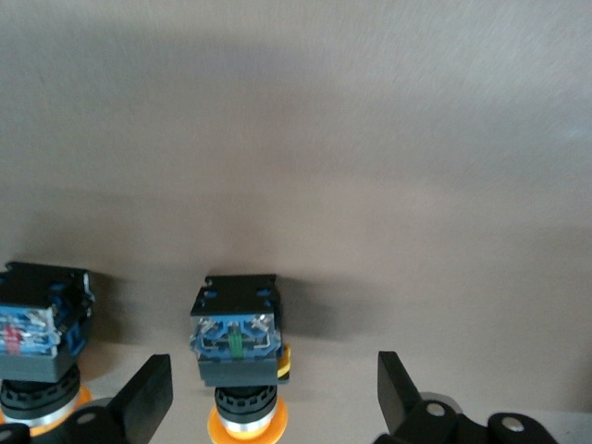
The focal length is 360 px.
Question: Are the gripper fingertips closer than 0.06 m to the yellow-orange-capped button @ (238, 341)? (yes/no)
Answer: Yes

